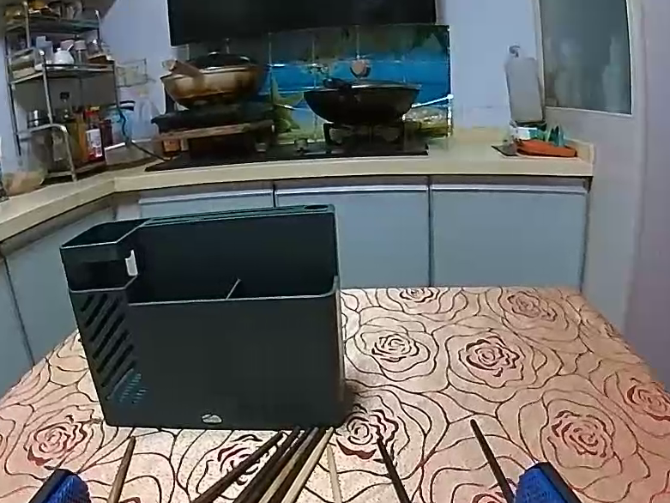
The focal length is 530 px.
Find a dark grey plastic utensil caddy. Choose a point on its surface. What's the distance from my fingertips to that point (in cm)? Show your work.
Where the fingertips would meet: at (307, 473), depth: about 12.9 cm
Dark grey plastic utensil caddy: at (209, 319), depth: about 38.2 cm
Ahead = object depth - fingertip depth = 38.2 - 12.9 = 25.3 cm
Right of the fingertips: about -6.9 cm
Down from the fingertips: about -4.2 cm
Straight-line distance = sqrt(ahead^2 + right^2 + down^2) = sqrt(25.3^2 + (-6.9)^2 + (-4.2)^2) = 26.6 cm
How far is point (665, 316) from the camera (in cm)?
88.1
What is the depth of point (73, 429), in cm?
43.3
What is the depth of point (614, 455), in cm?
33.9
